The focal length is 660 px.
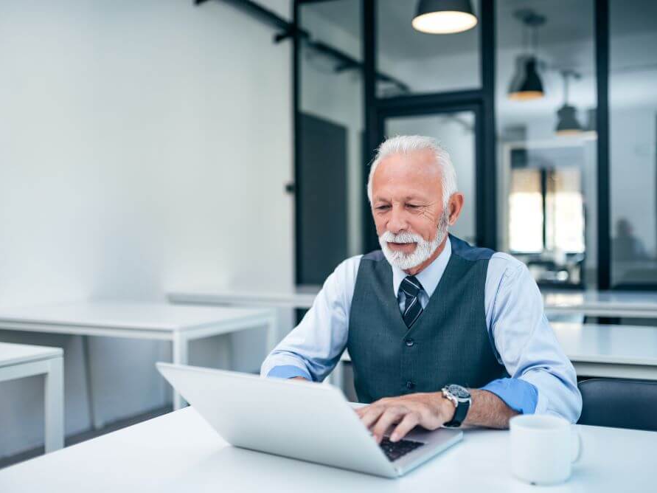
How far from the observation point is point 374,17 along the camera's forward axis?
5.28m

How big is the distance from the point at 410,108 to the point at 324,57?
918 millimetres

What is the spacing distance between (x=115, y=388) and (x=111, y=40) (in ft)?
6.61

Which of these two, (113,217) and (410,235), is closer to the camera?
(410,235)

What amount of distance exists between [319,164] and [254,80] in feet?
2.82

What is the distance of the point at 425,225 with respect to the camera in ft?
5.26

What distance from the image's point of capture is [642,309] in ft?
11.1

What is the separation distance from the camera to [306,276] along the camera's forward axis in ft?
18.5

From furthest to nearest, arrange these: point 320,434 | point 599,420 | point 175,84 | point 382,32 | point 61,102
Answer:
point 382,32, point 175,84, point 61,102, point 599,420, point 320,434

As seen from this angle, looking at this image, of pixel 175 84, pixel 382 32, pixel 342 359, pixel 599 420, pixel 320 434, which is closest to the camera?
pixel 320 434

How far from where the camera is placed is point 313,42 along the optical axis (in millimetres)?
5586

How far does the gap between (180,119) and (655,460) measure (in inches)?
154

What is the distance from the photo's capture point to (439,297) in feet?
5.12

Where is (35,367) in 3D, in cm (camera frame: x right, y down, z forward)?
(-101, 41, 231)

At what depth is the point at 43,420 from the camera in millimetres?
3374

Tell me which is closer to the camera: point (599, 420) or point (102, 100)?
point (599, 420)

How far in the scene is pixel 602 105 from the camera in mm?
4540

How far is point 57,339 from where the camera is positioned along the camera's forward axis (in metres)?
3.50

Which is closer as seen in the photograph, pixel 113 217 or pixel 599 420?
pixel 599 420

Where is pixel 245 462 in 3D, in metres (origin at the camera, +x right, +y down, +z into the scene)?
(-0.13, 0.34, 1.06)

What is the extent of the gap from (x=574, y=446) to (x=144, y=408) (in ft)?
11.6

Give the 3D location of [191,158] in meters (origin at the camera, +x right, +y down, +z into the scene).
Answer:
(-0.93, -0.60, 4.55)

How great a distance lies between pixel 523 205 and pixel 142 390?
9.37 feet
